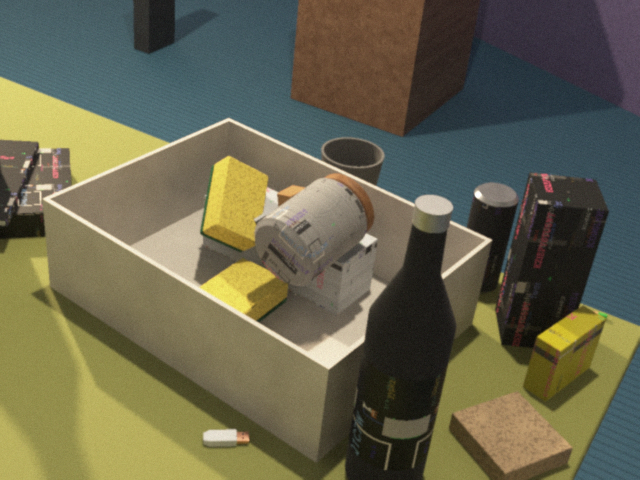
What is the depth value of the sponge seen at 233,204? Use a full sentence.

The range from the camera to the sponge seen at 233,204 is 1089 millimetres.

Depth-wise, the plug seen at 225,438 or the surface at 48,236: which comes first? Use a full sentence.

In the depth comparison of the plug seen at 225,438 and the surface at 48,236, the closer one is the plug seen at 225,438.

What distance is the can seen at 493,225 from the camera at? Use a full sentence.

The can seen at 493,225 is at a depth of 1093 millimetres.

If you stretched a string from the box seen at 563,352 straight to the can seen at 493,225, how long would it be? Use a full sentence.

Between the box seen at 563,352 and the can seen at 493,225, the distance is 192 millimetres.

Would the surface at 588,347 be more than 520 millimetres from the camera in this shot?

Yes

